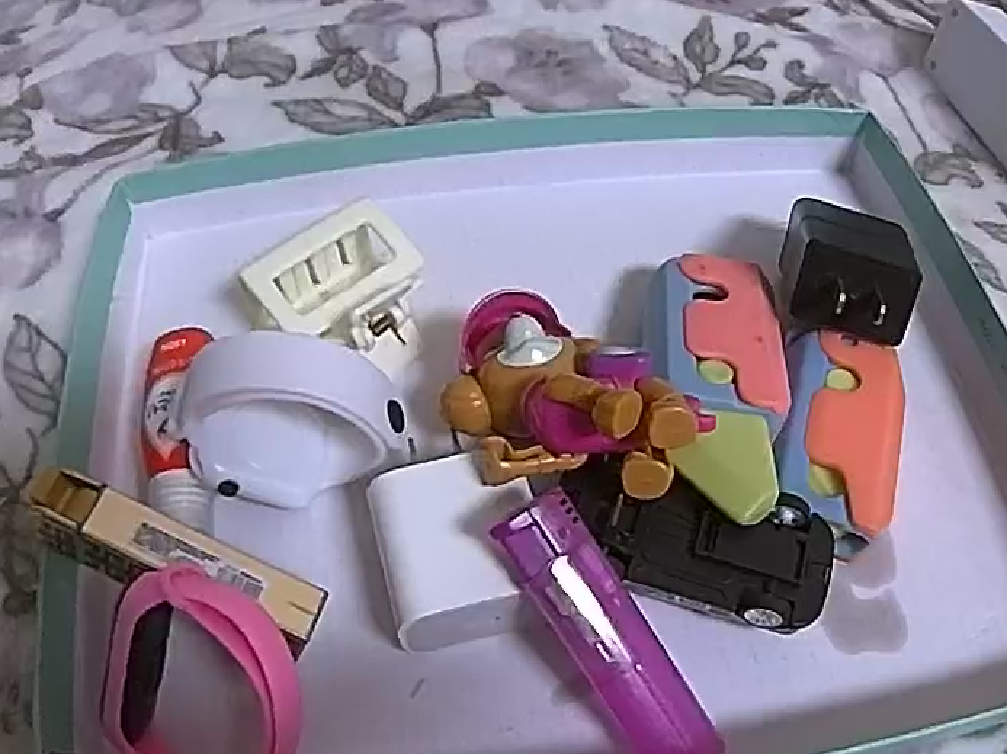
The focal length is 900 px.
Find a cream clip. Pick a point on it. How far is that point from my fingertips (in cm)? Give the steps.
Where the fingertips would meet: pixel (483, 745), depth ≈ 12.9 cm
Cream clip: pixel (334, 268), depth ≈ 27.0 cm
Ahead = object depth − fingertip depth = 27.0 − 12.9 = 14.1 cm
Right of the fingertips ≈ -4.5 cm
Down from the fingertips ≈ -10.8 cm
Distance = √(ahead² + right² + down²) = √(14.1² + (-4.5)² + (-10.8)²) = 18.3 cm
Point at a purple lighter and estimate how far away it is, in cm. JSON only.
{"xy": [606, 629], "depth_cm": 20.8}
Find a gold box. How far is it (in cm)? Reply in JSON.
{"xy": [169, 551], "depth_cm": 21.4}
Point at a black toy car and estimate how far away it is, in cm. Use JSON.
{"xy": [731, 560], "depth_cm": 21.8}
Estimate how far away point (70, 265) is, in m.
0.32
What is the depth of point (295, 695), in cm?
20.4
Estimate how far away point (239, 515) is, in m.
0.26
